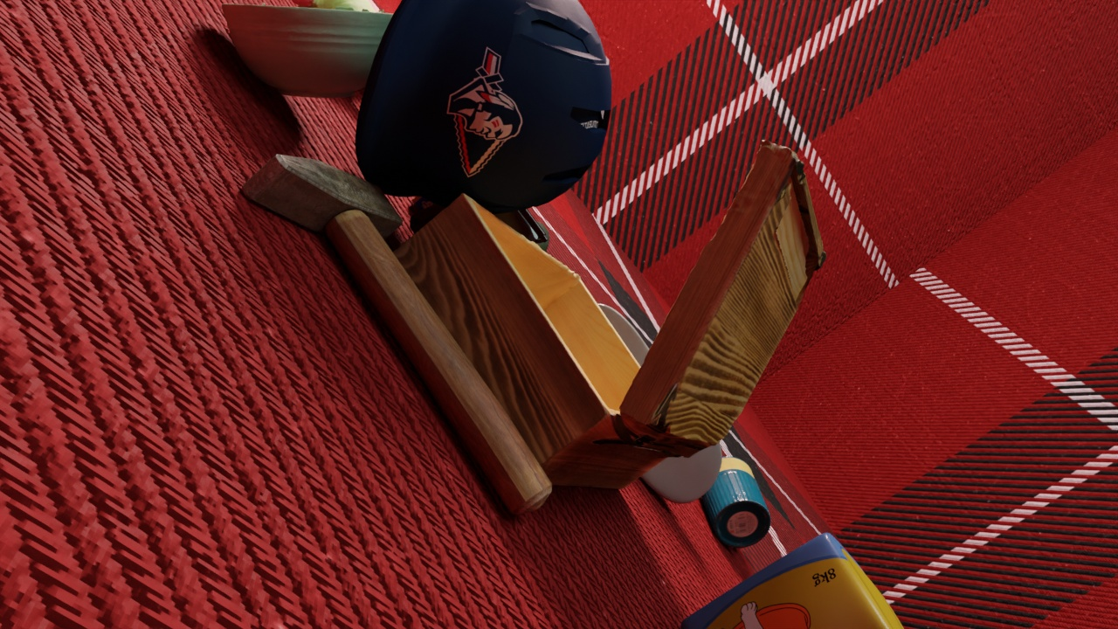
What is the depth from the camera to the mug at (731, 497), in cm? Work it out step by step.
Edges: (722, 457), (755, 543)
True size across the line of sight: about 13.0 cm
Size in the image = sqrt((755 - 722)^2 + (543 - 457)^2) = 92 px
Focal length: about 800 px
Distance from the camera = focal length * true size / size in the image = 800 * 13.0 / 92 = 113.0 cm
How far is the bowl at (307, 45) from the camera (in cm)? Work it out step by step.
Edges: (222, 12), (390, 20)
True size across the line of sight: about 15.1 cm
Size in the image = sqrt((390 - 222)^2 + (20 - 12)^2) = 168 px
Distance from the camera = focal length * true size / size in the image = 800 * 15.1 / 168 = 71.9 cm
